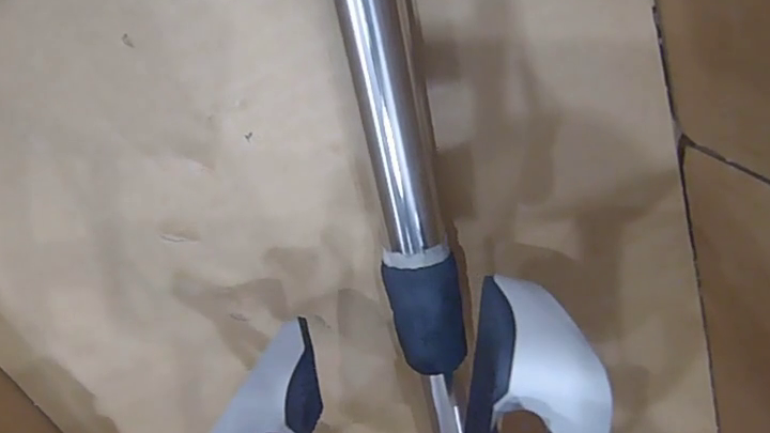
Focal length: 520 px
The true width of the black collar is 0.7 in.
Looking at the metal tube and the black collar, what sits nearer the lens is the metal tube.
